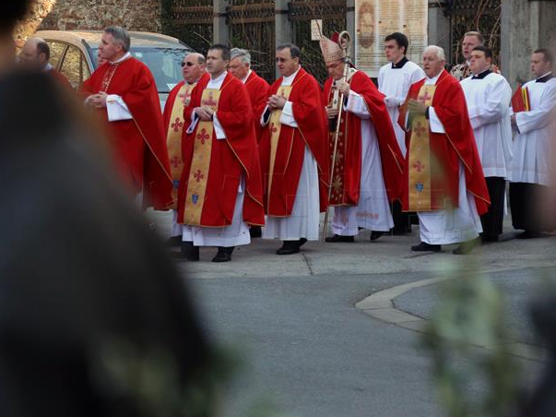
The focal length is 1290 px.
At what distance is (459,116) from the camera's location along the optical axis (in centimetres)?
1090

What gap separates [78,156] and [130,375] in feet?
0.69

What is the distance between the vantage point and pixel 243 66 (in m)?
11.9

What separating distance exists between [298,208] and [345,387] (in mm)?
5380

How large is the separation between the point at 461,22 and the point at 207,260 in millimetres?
5341

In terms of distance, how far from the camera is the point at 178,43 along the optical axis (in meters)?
15.4

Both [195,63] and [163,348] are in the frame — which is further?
[195,63]

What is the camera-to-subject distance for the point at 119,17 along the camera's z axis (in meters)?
20.1

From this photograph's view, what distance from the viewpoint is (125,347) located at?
3.64 ft

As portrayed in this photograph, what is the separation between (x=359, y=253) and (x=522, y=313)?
3332 mm

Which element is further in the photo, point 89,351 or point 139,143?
point 139,143

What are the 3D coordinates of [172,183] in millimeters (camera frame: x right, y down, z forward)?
(-898, -217, 11013)

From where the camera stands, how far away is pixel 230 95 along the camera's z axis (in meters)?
10.5

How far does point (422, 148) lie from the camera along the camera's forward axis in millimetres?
11201

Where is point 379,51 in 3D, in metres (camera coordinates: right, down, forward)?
(1.18, -1.82, 14.89)

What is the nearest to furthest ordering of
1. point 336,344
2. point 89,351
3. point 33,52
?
point 89,351, point 336,344, point 33,52

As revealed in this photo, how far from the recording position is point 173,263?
126cm

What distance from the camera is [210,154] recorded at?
10607mm

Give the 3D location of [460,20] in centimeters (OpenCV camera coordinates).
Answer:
(207, -213, 1453)

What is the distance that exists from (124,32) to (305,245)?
2.50m

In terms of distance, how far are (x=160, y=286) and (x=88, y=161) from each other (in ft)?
0.44

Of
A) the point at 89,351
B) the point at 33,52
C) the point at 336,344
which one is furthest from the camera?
the point at 33,52
